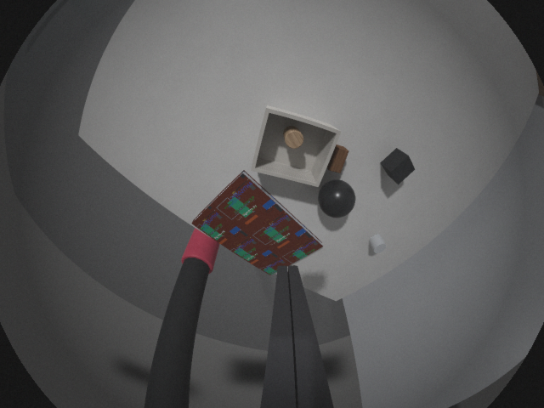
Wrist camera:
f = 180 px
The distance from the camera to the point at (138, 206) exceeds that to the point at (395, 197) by 95 cm.
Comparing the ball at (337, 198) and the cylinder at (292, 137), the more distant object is the ball.
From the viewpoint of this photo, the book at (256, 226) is 37 cm away.
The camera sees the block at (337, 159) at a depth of 28 cm.
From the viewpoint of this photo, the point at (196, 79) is 22 cm away.
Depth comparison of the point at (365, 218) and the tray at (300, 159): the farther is the point at (365, 218).
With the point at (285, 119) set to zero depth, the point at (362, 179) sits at 6 cm.
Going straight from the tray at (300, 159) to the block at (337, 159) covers 6 cm.
